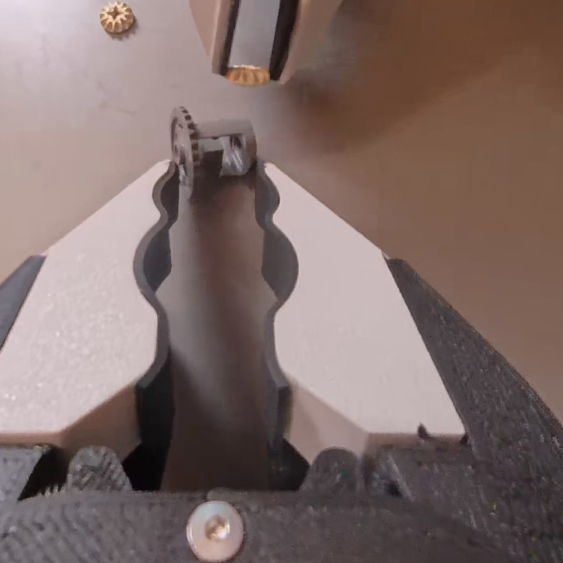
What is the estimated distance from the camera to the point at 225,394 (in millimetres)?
150

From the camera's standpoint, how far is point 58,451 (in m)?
0.063

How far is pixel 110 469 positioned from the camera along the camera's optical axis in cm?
6.1

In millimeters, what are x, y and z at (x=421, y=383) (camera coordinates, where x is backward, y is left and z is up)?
(-77, -20, -14)

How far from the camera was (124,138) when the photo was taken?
155mm

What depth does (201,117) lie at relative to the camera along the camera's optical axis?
159mm

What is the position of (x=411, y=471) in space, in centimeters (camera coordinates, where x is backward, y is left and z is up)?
(-6.7, -1.5, -2.3)

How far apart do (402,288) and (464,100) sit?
0.109 meters

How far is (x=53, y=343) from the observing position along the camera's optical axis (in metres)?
0.074

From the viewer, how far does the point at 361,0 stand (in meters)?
0.170

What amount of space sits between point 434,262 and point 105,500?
130 mm

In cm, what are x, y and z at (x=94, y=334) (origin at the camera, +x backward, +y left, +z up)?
(-7.7, 3.2, -0.8)

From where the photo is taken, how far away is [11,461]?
60 millimetres

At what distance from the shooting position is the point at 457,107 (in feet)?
0.553
